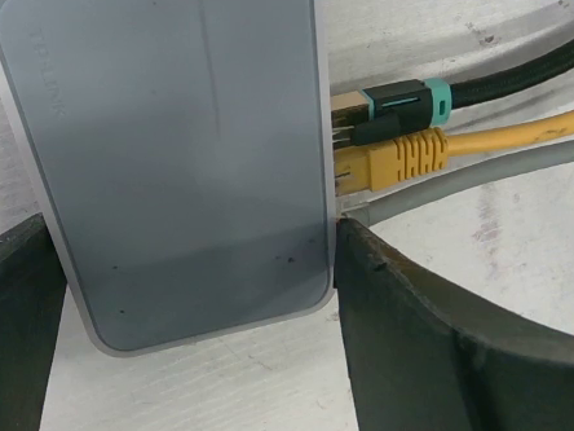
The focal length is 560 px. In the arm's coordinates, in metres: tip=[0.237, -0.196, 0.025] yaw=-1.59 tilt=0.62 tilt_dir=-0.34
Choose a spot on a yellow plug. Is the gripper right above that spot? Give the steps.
Yellow plug: at (374, 166)
Where the gripper would land: (197, 227)
Gap right in the picture ≈ 0.045 m
Gap up in the picture ≈ 0.018 m
Picture right, in the arm's axes = (cos(yaw), sin(yaw)) = (cos(-1.59), sin(-1.59)) = (-0.019, -1.000)
Picture up, in the arm's axes = (-sin(yaw), cos(yaw)) = (1.000, -0.019)
Move = gap right × picture right + gap up × picture up = 0.045 × (-0.019, -1.000) + 0.018 × (1.000, -0.019) = (0.017, -0.045) m
New position = tip + move = (0.237, -0.196) + (0.017, -0.045) = (0.254, -0.241) m
Distance to move = √(0.017² + (-0.045)²) = 0.048 m
Lined up (within 0.02 m)? 0.048 ≥ 0.02, so no
